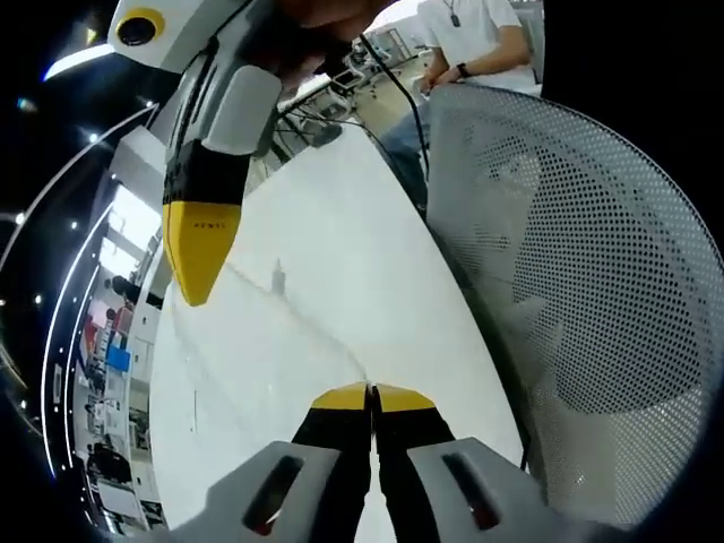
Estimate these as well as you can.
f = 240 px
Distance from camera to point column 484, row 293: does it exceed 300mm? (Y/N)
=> N.
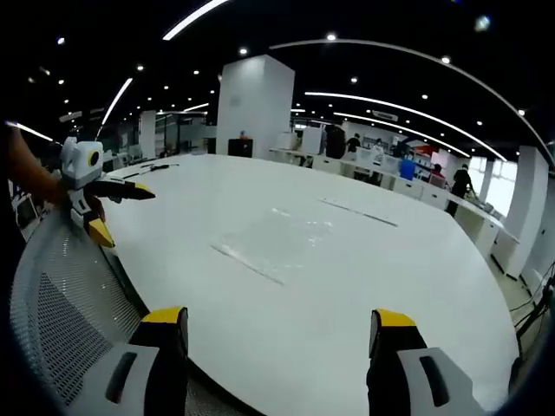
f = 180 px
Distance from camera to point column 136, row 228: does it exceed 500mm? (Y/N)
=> N.
